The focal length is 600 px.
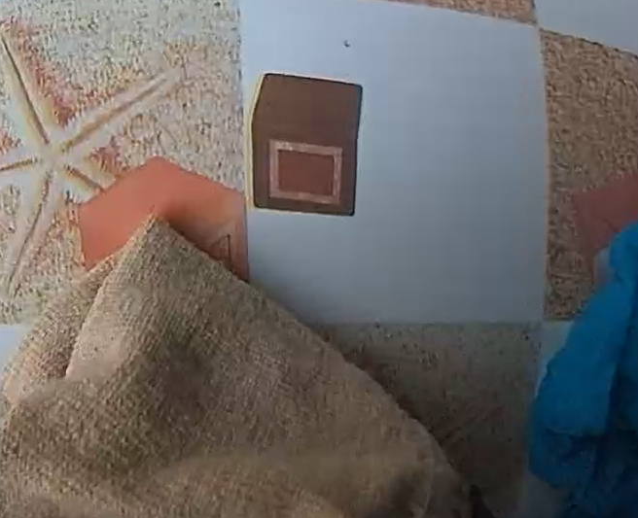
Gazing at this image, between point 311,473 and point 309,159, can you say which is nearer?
point 311,473

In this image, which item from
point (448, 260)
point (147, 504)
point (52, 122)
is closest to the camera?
point (147, 504)

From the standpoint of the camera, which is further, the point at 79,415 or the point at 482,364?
the point at 482,364

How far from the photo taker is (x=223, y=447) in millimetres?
76

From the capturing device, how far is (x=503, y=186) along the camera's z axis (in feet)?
0.391

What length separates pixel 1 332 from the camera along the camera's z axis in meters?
0.096

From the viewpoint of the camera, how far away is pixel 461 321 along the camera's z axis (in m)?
0.119

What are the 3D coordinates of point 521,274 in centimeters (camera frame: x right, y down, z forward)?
(4.3, 0.2, 12.2)

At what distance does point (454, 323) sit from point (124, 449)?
0.073 m

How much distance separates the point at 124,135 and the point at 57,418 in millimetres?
54

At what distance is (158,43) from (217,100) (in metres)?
0.015

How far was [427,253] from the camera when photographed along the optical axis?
0.116 m

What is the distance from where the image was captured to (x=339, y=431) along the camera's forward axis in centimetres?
8.6

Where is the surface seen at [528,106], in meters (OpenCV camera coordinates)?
(0.046, -0.032, 0.120)

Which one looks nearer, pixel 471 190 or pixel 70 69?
pixel 70 69

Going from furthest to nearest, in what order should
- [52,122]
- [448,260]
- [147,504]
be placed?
1. [448,260]
2. [52,122]
3. [147,504]

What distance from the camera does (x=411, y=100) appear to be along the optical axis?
0.113m

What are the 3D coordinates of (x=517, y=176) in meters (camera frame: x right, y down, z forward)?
(0.042, -0.018, 0.120)

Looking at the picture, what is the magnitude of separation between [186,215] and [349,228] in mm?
30

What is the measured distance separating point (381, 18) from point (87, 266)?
0.073 metres

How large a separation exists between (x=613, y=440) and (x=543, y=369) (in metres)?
0.023

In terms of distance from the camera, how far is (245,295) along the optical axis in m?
0.095

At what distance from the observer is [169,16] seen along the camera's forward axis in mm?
101
